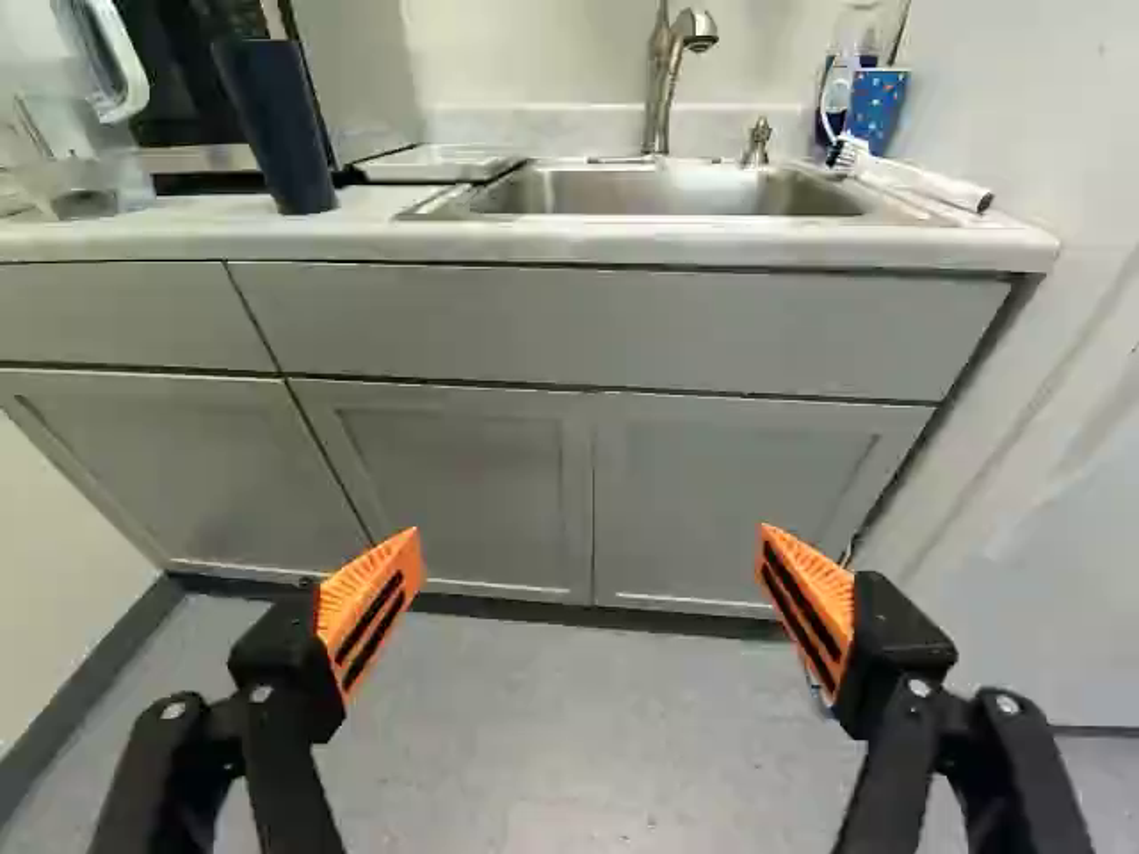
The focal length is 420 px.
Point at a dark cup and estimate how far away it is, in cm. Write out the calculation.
Pixel: (262, 70)
Edges: (246, 134), (313, 111)
Apparent span = √((313 - 246)² + (134 - 111)²) = 71 px
Physical span ≈ 7.4 cm
Distance from the camera = focal length · physical span / apparent span = 420 · 7.4 / 71 = 43.8 cm
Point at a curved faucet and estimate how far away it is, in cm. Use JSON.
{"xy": [694, 31], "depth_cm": 52.8}
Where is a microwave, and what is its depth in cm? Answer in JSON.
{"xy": [353, 40], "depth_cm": 58.5}
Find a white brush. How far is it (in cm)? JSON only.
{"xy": [851, 159], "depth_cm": 59.0}
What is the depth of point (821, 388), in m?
0.505
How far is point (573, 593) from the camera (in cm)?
78.5
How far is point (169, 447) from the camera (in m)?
0.647
